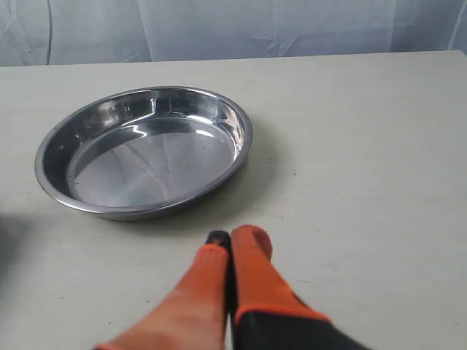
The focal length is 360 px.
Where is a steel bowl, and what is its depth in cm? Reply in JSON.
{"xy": [146, 149], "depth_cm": 44.5}
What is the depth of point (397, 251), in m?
0.31
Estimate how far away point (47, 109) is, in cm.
53.2
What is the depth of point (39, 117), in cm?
51.6
